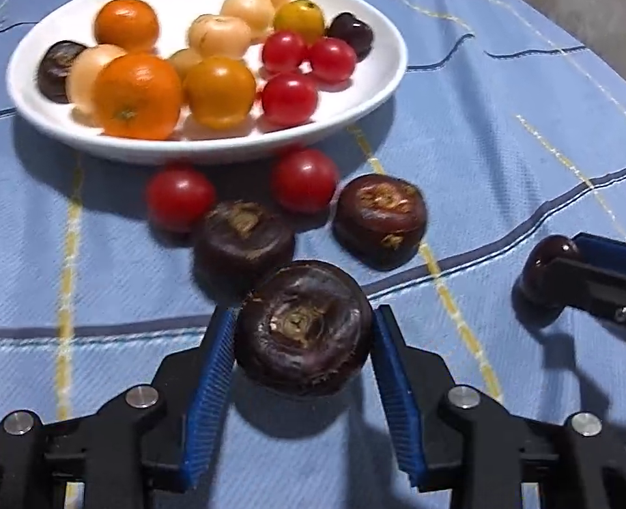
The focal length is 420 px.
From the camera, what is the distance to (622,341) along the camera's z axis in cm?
16.6

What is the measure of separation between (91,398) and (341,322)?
0.308ft

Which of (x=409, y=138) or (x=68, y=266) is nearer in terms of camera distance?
(x=68, y=266)

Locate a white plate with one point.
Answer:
[375,92]

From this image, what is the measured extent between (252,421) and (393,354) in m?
0.062

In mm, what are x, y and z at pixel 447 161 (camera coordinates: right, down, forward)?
(78, -52, 229)

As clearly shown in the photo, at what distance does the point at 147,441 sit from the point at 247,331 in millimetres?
51

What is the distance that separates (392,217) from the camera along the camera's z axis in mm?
172

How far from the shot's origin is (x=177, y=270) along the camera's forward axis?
0.167 meters

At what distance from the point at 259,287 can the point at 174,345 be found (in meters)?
0.048

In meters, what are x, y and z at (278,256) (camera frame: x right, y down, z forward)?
(-0.013, 0.001, 0.155)

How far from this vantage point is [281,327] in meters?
0.116

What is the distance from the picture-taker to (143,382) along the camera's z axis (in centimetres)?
13.6

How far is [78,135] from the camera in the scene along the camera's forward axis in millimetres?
154

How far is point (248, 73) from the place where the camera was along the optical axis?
7.55 inches

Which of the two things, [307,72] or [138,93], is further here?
[307,72]

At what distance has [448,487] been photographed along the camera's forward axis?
0.230 feet

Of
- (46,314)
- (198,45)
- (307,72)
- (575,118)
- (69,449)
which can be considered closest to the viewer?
(69,449)
